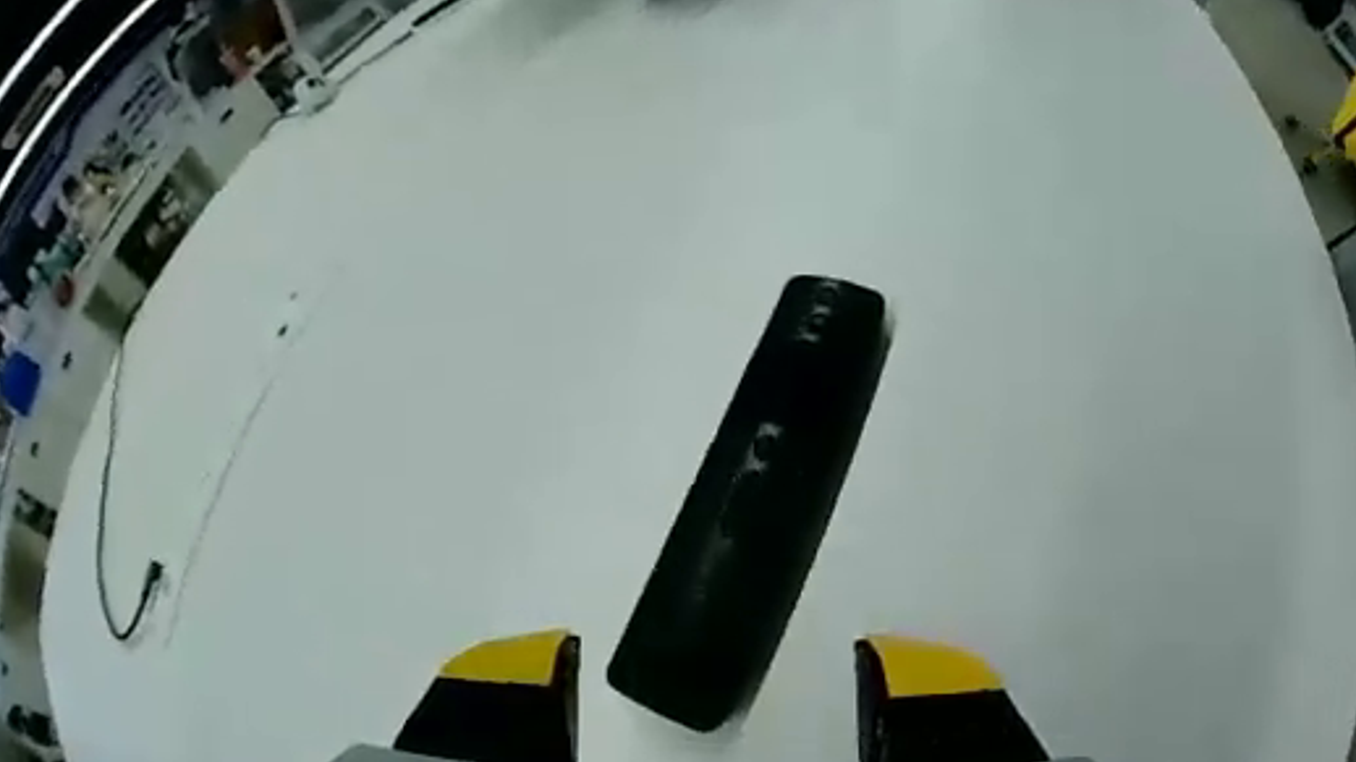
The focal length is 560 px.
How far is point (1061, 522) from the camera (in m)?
0.147
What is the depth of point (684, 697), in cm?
13.5
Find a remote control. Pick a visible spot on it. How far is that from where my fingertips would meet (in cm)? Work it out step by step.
Where the fingertips would meet: pixel (711, 569), depth ~ 12.4 cm
Remote control: pixel (749, 501), depth ~ 16.1 cm
Forward = object depth - fingertip depth = 16.1 - 12.4 = 3.7 cm
Right of the fingertips ~ 1.1 cm
Down from the fingertips ~ -0.7 cm
Straight-line distance = sqrt(forward**2 + right**2 + down**2) = sqrt(3.7**2 + 1.1**2 + (-0.7)**2) = 3.9 cm
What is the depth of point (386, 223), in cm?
31.5
